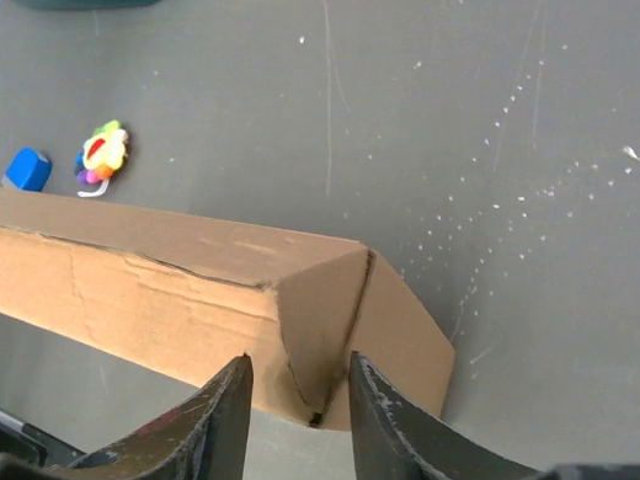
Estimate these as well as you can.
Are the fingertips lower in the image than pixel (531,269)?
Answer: Yes.
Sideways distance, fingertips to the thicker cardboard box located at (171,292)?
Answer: The left/right displacement of the thicker cardboard box relative to the tool tip is 4.8 cm left.
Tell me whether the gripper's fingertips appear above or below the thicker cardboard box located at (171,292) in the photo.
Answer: The gripper's fingertips appear below the thicker cardboard box located at (171,292) in the photo.
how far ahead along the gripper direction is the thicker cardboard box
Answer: Ignoring sideways offset, the thicker cardboard box is ahead of the fingertips along the tool axis by 3.6 cm.
